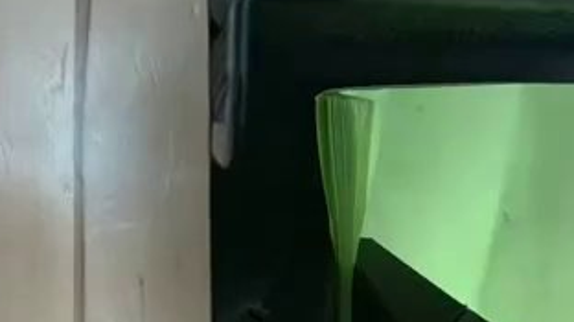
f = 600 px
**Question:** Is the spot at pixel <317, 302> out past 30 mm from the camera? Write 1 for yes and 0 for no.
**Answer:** 1

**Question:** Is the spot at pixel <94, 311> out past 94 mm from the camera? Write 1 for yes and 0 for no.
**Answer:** 1

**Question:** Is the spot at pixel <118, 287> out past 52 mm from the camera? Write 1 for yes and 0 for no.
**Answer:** 1

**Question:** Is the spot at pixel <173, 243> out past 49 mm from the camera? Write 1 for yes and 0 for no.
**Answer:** 1

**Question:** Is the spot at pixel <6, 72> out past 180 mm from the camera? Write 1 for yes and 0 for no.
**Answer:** 0

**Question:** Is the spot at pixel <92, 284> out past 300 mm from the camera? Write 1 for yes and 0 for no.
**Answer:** 0

